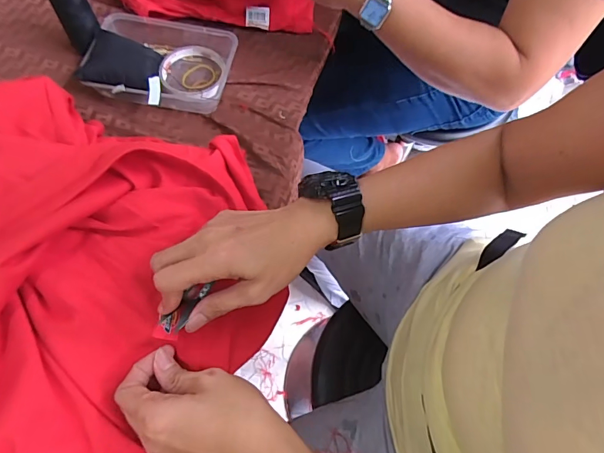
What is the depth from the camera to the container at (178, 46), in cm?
50.6
